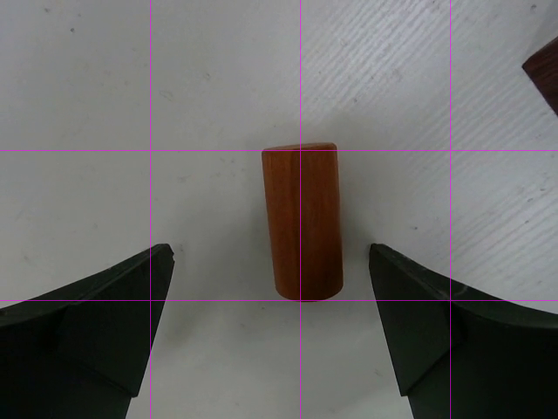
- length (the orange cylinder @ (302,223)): 5.9cm
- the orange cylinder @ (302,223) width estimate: 2.6cm
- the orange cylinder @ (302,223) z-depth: 12.2cm
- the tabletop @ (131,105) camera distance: 15.0cm
